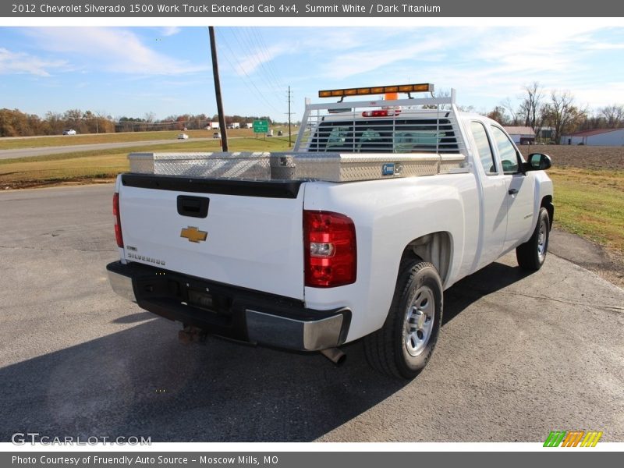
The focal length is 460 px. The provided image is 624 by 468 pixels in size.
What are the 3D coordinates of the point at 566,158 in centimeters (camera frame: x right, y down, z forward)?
(2562, -757, 4606)

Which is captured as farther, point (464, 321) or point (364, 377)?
point (464, 321)

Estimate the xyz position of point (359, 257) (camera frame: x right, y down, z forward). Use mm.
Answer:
(275, 132, 2627)

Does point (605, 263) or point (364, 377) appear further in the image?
point (605, 263)

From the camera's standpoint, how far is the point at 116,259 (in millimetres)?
6777

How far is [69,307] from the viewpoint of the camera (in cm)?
488

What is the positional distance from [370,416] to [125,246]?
87.4 inches

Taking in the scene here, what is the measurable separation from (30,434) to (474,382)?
2.97 meters

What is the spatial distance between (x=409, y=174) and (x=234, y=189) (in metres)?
1.27

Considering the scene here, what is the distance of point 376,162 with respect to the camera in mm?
2889

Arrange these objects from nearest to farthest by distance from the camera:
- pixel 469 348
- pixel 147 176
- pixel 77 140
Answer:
pixel 147 176
pixel 469 348
pixel 77 140

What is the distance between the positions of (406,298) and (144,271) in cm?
192

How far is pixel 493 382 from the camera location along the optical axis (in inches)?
133

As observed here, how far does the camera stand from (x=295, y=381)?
3410 millimetres

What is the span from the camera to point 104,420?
290 centimetres

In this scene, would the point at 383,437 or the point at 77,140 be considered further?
the point at 77,140

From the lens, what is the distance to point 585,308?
15.8 feet

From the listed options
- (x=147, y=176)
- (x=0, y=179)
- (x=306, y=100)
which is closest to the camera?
(x=147, y=176)

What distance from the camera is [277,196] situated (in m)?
2.60

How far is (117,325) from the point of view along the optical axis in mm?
4406

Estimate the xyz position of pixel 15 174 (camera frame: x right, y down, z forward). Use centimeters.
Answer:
(-1401, -282, 2167)

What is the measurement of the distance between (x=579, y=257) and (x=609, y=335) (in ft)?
10.2

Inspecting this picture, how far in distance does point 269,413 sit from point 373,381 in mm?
862
